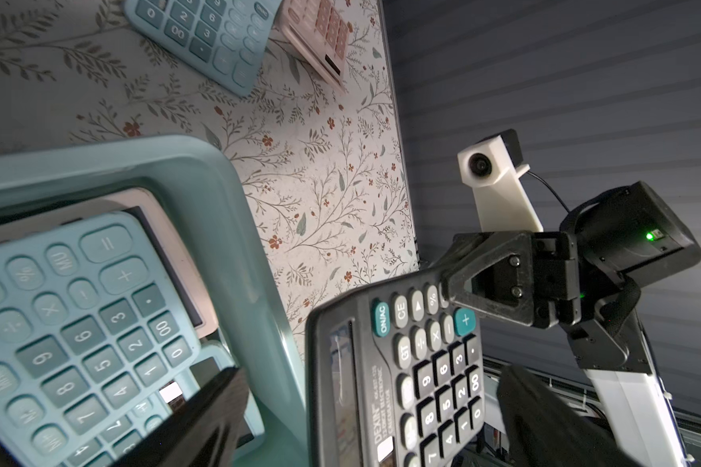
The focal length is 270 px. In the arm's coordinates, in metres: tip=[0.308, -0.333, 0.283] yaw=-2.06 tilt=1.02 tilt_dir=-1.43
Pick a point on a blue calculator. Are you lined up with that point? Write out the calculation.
Blue calculator: at (211, 25)
Where the gripper would land if lowered vertically: (326, 363)
Offset right in the picture ≈ 0.038 m (measured parallel to the ground, though from here the point appears left of the landing spot)
Offset up in the picture ≈ 0.257 m
Picture right, in the arm's axes = (cos(yaw), sin(yaw)) = (cos(-2.06), sin(-2.06)) = (-0.470, -0.883)
Picture up, in the arm's axes = (-sin(yaw), cos(yaw)) = (0.883, -0.470)
Move = offset right × picture right + offset up × picture up = 0.038 × (-0.470, -0.883) + 0.257 × (0.883, -0.470) = (0.209, -0.154) m
Goal = tip + move = (0.308, -0.333) + (0.209, -0.154) = (0.517, -0.487) m
Distance to move = √(0.209² + (-0.154)²) = 0.260 m
Lined up (within 0.02 m)? 0.260 ≥ 0.02, so no
